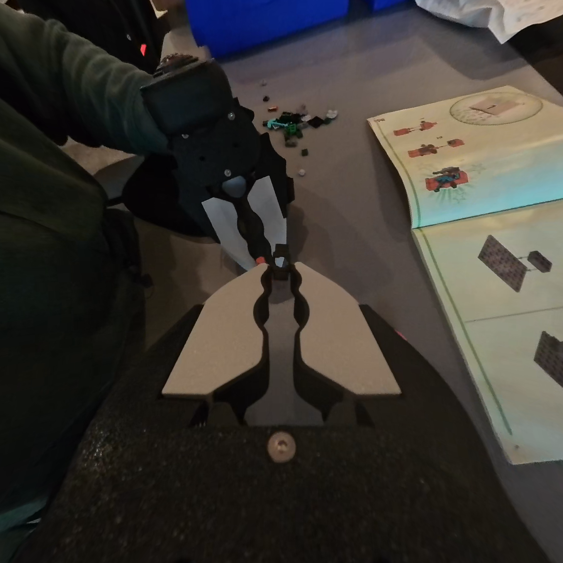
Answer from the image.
Prompt: which is nearer, point (288,222) or the blue bin at (259,21)
Response: point (288,222)

Prompt: Which of point (305,22) and point (495,149) is the camera farther from?
Response: point (305,22)

Prompt: What's the depth to point (251,140)? Roughly is fine.
Response: 20 cm

Prompt: How far from the blue bin at (259,21) is point (305,22)? Roughly is fine.
Response: 9 cm

Prompt: Which is closer: point (206,272), point (533,341)?
Response: point (533,341)

Prompt: Could you tell me how far apart point (206,272) and point (251,140) really are? Roughly is fine.
Response: 15 cm

Prompt: How far apart, point to point, are point (495,149) and point (288,222)? Roughly is fine.
Response: 22 cm

